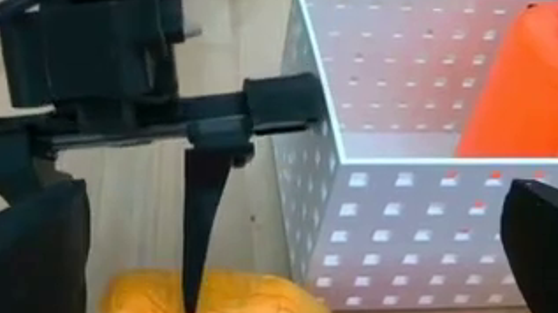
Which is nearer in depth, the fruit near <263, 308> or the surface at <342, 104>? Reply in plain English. The fruit near <263, 308> is in front.
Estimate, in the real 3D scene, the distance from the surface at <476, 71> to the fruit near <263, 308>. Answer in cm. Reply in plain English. About 20.5 cm, straight-line.
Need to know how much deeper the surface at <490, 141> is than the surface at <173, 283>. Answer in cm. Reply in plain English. Just about 4.7 cm.
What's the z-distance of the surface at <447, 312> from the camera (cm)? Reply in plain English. Looks like 33.0 cm.
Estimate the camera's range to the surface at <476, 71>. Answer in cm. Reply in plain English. Around 36.2 cm.
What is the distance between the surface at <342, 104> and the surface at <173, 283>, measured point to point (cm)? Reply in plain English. Estimated: 17.0 cm.
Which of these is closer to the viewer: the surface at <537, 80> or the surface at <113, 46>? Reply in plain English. The surface at <113, 46> is nearer.
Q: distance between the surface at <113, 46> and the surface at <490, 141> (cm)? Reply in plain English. approx 21.0 cm
